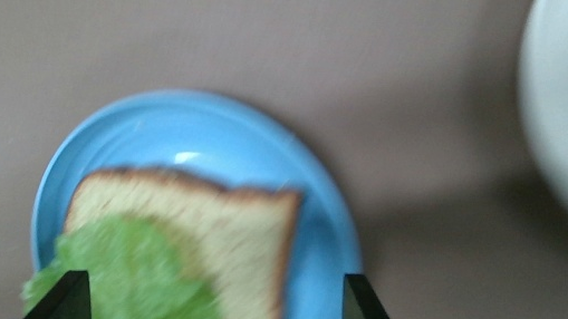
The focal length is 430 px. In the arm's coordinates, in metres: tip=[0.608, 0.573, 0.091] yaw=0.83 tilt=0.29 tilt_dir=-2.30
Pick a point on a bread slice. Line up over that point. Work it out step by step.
Bread slice: at (242, 228)
Going straight down, the gripper lands at: (265, 224)
Error right in the image ≈ -0.013 m
Error up in the image ≈ -0.004 m
Image right, in the arm's axes = (cos(yaw), sin(yaw)) = (cos(0.83), sin(0.83)) = (0.675, 0.738)
Image up, in the arm's axes = (-sin(yaw), cos(yaw)) = (-0.738, 0.675)
Move = error right × image right + error up × image up = -0.013 × (0.675, 0.738) + (-0.004) × (-0.738, 0.675) = (-0.006, -0.012) m
Target = tip + move = (0.608, 0.573) + (-0.006, -0.012) = (0.602, 0.561) m
Distance to move = √((-0.006)² + (-0.012)²) = 0.013 m
Lined up already (within 0.02 m)? 0.013 < 0.02, so yes
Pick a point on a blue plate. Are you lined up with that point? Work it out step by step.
Blue plate: at (208, 135)
Going straight down, the gripper lands at: (265, 224)
Error right in the image ≈ -0.036 m
Error up in the image ≈ 0.045 m
Image right, in the arm's axes = (cos(yaw), sin(yaw)) = (cos(0.83), sin(0.83)) = (0.675, 0.738)
Image up, in the arm's axes = (-sin(yaw), cos(yaw)) = (-0.738, 0.675)
Move = error right × image right + error up × image up = -0.036 × (0.675, 0.738) + 0.045 × (-0.738, 0.675) = (-0.058, 0.004) m
Target = tip + move = (0.608, 0.573) + (-0.058, 0.004) = (0.550, 0.577) m
Distance to move = √((-0.058)² + 0.004²) = 0.058 m
Lined up (within 0.02 m)? 0.058 ≥ 0.02, so no
